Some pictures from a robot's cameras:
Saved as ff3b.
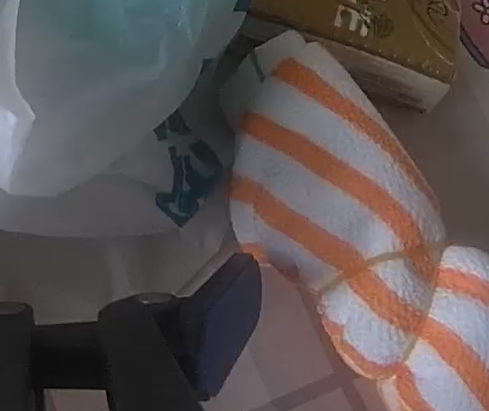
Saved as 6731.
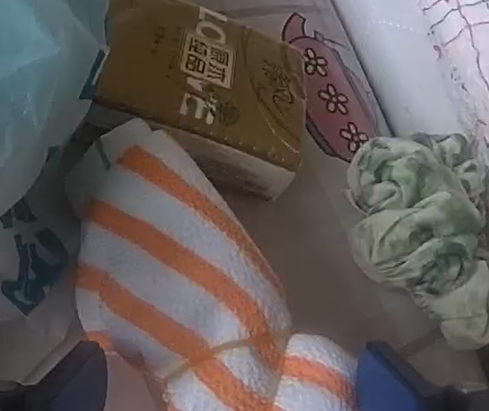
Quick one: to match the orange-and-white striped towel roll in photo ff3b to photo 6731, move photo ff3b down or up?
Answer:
down
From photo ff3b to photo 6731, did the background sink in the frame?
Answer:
yes
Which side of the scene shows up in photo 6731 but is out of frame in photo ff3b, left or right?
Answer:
right
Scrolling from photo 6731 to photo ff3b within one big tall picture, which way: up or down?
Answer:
down
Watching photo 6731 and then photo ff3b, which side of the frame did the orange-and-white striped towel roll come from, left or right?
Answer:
left
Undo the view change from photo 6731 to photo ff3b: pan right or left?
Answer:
right
